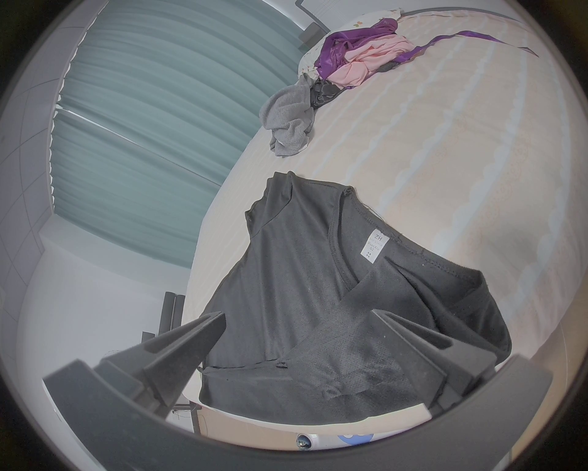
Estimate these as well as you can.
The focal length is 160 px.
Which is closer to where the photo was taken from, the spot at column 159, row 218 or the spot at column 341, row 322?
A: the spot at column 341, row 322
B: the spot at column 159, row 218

A

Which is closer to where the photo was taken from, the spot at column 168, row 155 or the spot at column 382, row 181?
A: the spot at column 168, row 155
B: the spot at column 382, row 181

B

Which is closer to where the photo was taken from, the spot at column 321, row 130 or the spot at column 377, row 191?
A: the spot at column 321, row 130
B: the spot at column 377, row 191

B

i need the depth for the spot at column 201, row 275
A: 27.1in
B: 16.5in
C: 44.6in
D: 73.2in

A

